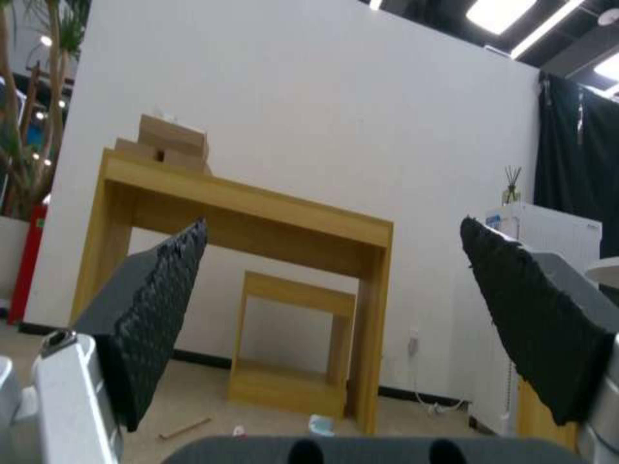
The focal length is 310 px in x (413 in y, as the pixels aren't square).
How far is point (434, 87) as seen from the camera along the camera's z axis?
2.327 m

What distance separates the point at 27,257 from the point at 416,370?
2.537m

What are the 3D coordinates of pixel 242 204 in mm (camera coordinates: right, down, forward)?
(-307, -87, 1416)

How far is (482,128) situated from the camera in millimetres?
2374

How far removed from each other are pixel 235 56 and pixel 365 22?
956 millimetres

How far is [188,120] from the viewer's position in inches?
78.85

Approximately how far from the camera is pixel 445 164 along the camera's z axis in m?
2.296

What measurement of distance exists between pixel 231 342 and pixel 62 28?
7.347ft

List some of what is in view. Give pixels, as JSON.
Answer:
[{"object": "wooden table", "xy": [245, 213]}]

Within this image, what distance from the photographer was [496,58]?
7.991 feet

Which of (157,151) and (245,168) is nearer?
(157,151)

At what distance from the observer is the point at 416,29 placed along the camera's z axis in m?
2.327

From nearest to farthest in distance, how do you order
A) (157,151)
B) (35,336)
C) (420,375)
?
(157,151), (35,336), (420,375)

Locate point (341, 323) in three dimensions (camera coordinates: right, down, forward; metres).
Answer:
(0.172, 0.391, 1.735)

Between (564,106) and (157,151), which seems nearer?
(157,151)

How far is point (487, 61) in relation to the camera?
2.424 m

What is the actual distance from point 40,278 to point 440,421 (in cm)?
239.8

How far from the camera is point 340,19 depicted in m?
2.226
